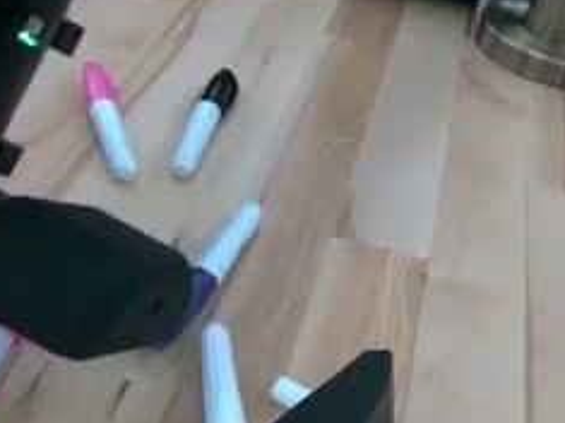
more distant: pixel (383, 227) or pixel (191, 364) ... Pixel (383, 227).
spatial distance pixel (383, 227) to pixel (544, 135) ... 0.142 m.
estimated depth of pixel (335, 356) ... 0.287 m.
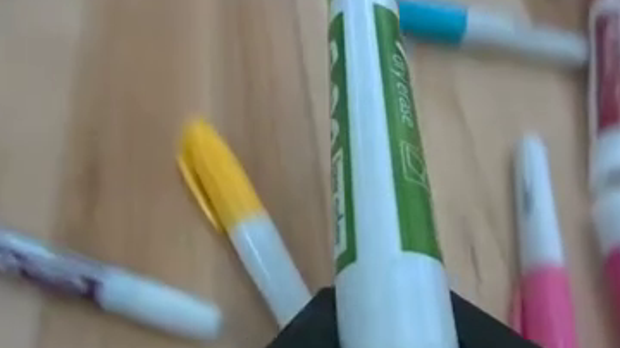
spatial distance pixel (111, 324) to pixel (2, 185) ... 0.054 m.
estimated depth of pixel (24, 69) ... 0.187 m.
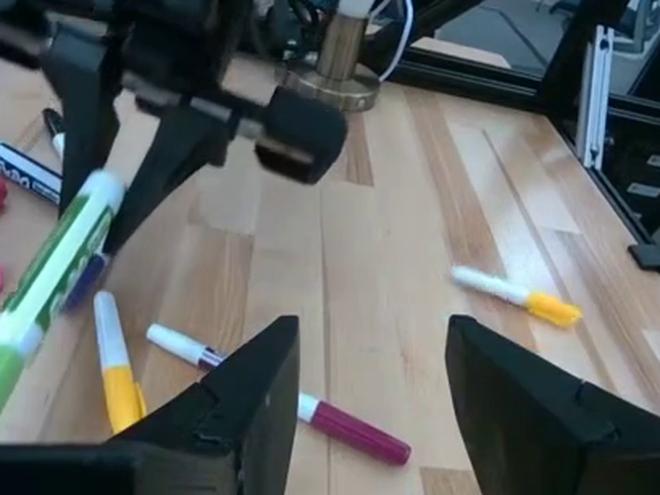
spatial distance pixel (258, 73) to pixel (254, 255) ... 0.266 m.
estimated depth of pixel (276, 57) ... 0.542 m.
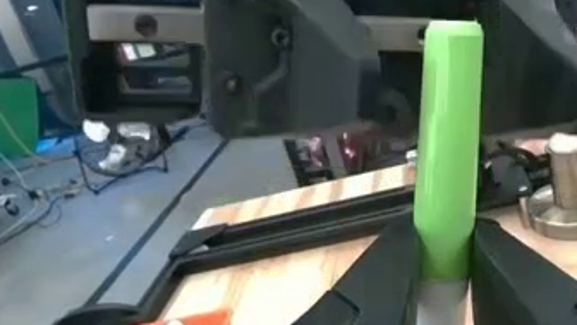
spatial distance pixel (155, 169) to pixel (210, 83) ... 4.415 m.
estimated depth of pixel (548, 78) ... 0.102 m.
